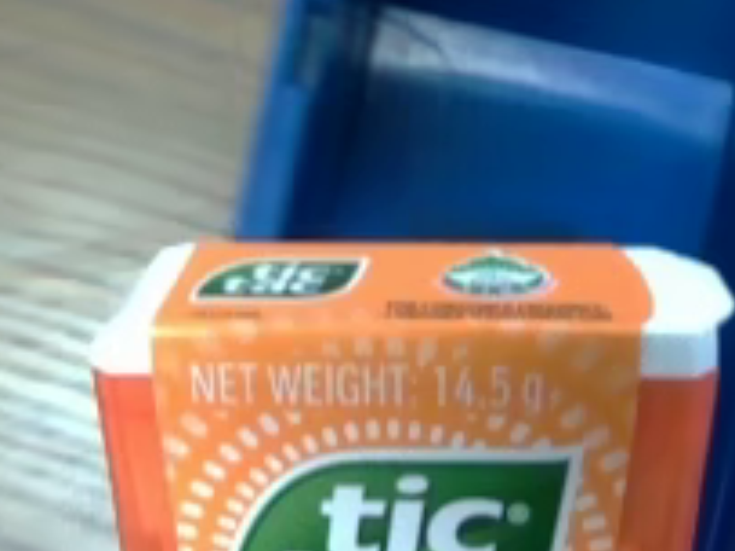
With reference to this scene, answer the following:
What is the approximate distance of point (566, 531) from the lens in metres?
0.07

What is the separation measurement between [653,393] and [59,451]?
0.21 m

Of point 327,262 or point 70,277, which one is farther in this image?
point 70,277

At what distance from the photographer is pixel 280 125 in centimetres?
18.0

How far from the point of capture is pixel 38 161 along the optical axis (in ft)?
0.87

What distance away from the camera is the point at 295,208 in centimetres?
19.2

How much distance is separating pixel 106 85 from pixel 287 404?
208 millimetres

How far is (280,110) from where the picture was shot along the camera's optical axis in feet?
0.59

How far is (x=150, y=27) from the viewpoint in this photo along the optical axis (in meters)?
0.27

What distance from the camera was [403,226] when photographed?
255 mm

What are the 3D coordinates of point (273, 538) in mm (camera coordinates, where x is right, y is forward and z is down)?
(-6, 73, 16)

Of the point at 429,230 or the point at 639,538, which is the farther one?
the point at 429,230

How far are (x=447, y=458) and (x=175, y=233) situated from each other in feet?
0.65

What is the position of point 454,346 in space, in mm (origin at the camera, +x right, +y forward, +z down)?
(5, 69, 4)

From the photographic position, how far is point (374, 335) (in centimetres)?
6.9

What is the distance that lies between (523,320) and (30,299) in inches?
8.29

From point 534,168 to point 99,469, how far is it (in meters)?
0.12

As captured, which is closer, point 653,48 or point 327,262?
point 327,262

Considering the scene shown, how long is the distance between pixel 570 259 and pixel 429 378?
0.01 metres

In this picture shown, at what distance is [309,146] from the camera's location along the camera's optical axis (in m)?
0.19

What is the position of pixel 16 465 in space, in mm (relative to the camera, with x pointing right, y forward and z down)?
(-78, 260, 42)
